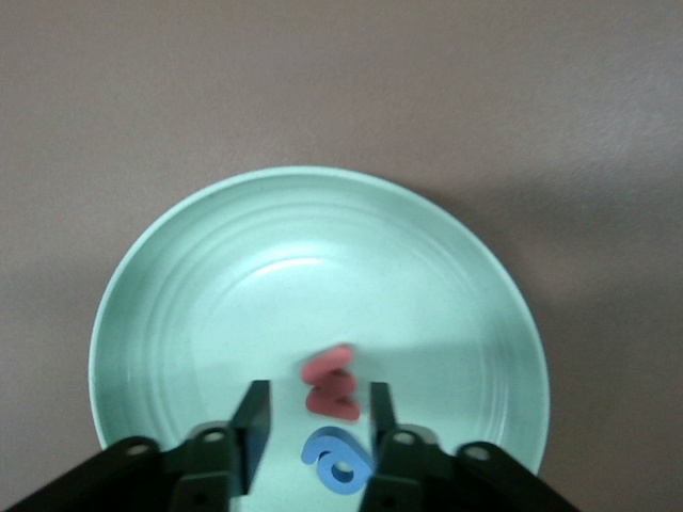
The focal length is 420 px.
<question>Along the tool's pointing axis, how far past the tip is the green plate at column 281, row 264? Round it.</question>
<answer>3 centimetres</answer>
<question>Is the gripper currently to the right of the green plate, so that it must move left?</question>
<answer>Yes</answer>
